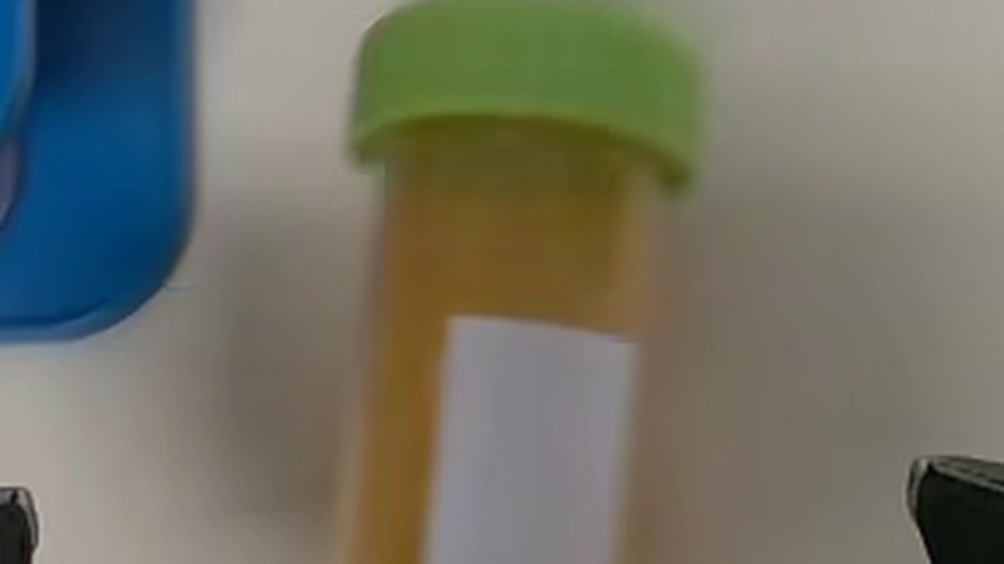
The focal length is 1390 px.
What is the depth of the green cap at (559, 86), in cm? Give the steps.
Real size ≈ 3.1 cm
Edge pixels: (360, 68), (701, 99)
Size in the image = √((701 - 360)² + (99 - 68)²) = 342 px
Distance from the camera = focal length × real size / size in the image = 1390 × 3.1 / 342 = 12.6 cm
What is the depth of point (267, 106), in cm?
15.4
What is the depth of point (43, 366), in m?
0.156
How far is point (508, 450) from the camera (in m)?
0.122
